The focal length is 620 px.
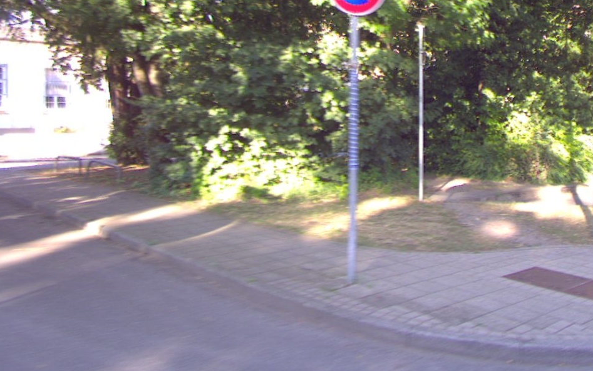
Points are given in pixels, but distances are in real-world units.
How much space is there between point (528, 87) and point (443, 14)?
6.22m

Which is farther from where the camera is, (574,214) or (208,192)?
(208,192)

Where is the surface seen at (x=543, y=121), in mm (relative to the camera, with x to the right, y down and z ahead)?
(5823, -1421, 14110)

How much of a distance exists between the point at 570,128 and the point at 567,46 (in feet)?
10.9

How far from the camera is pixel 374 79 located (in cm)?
1059

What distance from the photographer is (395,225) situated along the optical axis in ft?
26.8

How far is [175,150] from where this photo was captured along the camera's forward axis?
38.6ft

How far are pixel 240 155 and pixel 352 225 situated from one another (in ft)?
12.4

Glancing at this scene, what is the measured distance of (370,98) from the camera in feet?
35.0

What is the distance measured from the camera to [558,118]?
561 inches

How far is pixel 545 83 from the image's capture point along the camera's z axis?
15.3 metres

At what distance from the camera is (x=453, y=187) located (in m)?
12.4

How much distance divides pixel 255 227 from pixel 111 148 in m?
12.0

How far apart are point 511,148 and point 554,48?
15.3 feet

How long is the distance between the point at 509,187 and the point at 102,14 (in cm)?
860

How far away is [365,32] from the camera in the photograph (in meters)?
11.9

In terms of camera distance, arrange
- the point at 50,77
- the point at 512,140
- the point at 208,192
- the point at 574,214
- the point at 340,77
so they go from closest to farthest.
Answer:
the point at 574,214, the point at 208,192, the point at 340,77, the point at 512,140, the point at 50,77

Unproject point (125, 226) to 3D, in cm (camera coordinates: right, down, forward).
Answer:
(-215, 48, 823)

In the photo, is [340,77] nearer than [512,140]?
Yes

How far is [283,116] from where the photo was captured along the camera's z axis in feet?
36.6

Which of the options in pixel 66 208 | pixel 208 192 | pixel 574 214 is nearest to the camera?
pixel 574 214

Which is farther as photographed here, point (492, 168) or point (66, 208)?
point (492, 168)

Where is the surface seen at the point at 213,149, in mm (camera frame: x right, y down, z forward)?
(-1474, -638, 11432)
